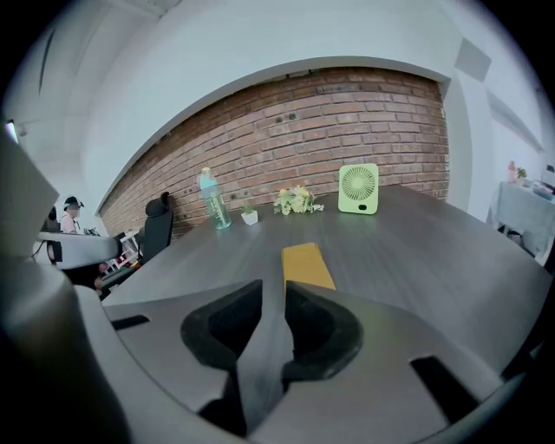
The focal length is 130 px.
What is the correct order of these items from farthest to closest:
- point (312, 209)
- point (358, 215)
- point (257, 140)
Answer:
point (257, 140) > point (312, 209) > point (358, 215)

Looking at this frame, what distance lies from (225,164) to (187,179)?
1.146ft

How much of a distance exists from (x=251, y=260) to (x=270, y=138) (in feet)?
2.092

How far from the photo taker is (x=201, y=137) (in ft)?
2.299

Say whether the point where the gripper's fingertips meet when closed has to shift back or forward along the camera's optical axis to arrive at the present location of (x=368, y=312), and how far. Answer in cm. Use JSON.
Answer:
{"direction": "back", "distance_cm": 5.8}

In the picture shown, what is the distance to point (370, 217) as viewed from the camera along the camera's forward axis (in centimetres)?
36.0

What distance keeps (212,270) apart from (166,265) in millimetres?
226

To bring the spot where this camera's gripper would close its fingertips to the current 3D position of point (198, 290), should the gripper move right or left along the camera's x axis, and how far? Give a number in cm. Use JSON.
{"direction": "left", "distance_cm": 16.3}

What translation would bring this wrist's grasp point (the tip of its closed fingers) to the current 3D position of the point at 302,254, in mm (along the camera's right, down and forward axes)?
(61, 22, 157)

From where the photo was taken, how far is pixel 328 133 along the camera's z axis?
0.584 m

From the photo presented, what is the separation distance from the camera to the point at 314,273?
210 millimetres

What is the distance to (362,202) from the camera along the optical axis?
0.387 m

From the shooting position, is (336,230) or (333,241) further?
(336,230)

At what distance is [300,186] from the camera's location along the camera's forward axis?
720mm

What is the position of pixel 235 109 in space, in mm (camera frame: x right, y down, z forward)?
(-234, -626, 607)

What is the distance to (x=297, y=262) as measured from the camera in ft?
0.808

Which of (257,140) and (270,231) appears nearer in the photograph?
(270,231)

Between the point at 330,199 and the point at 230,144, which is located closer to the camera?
the point at 330,199

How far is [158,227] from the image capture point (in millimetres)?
797

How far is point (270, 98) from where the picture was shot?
557mm

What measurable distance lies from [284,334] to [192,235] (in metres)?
0.617

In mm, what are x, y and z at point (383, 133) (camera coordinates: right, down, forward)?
(582, -458, 516)

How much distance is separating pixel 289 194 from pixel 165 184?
1.066 meters

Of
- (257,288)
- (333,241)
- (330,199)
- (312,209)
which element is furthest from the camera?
(330,199)

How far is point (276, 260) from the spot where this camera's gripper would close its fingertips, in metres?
0.190

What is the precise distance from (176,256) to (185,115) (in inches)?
31.65

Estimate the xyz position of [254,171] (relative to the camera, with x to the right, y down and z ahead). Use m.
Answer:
(-0.127, -0.276, 0.734)
